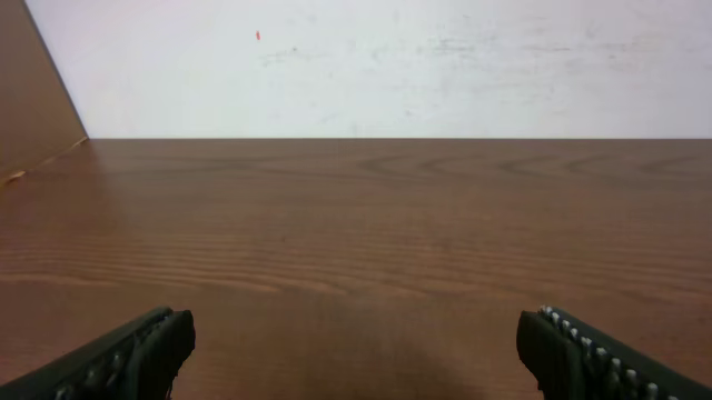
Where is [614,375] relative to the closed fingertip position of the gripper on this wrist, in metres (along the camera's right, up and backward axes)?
(0.046, 0.003, 0.032)

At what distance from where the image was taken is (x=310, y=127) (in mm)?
609

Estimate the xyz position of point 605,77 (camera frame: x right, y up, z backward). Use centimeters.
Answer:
(36.9, 18.5, -53.5)

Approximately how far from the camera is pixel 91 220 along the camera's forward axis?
42.9cm

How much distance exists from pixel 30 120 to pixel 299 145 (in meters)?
0.414

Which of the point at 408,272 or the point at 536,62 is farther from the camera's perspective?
the point at 536,62

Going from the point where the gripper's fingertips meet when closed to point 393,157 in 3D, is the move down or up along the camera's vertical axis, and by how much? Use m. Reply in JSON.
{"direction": "up", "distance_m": 0.099}

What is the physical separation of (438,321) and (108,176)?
50.9 cm

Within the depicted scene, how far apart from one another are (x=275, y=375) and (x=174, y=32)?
52.8 cm

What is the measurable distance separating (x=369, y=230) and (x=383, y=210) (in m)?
0.043

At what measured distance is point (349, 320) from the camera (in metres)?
0.295

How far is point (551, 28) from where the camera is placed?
19.92 inches

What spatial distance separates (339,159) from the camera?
545 mm

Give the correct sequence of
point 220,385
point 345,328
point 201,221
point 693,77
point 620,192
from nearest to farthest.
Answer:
1. point 220,385
2. point 345,328
3. point 201,221
4. point 620,192
5. point 693,77

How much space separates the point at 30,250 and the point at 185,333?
42.6 cm

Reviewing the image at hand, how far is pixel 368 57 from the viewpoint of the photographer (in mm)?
544

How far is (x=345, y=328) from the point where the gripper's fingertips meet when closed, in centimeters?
20.6

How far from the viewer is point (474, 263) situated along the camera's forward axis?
347 mm

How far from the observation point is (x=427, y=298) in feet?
1.030

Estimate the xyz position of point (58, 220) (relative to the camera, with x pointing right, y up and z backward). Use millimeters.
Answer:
(-362, -24, -431)

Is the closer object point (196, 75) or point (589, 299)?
point (589, 299)

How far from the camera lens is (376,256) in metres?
0.362

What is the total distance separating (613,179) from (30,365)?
2.092 feet

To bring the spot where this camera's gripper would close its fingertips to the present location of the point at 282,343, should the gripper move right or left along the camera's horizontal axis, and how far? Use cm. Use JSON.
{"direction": "left", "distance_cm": 5.8}

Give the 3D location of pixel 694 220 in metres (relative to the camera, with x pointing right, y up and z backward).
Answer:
(0.372, -0.022, -0.396)

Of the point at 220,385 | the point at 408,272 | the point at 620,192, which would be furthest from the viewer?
the point at 620,192

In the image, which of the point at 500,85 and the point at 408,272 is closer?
the point at 408,272
